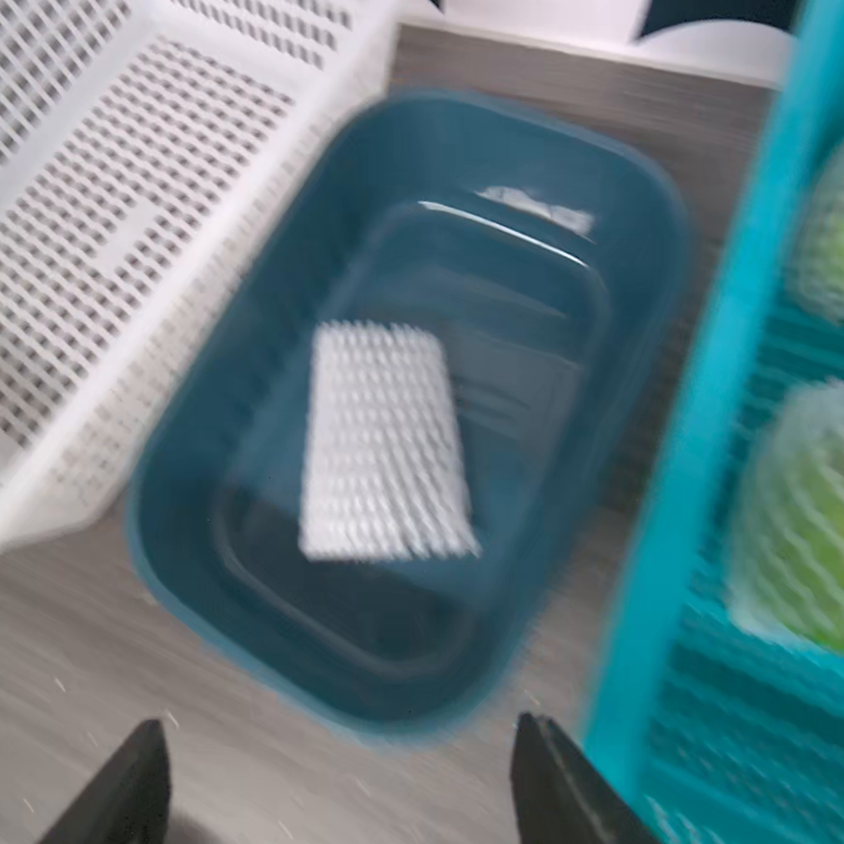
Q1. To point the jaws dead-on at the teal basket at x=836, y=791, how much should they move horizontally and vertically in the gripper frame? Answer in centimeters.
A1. right: 17.9 cm; down: 12.1 cm

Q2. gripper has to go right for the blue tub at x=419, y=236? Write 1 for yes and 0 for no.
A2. 1

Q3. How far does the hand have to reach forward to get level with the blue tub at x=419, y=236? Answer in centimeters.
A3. 25.4 cm

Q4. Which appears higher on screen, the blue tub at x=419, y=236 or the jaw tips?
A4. the blue tub at x=419, y=236

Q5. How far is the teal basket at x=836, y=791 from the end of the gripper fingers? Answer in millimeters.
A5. 227 mm

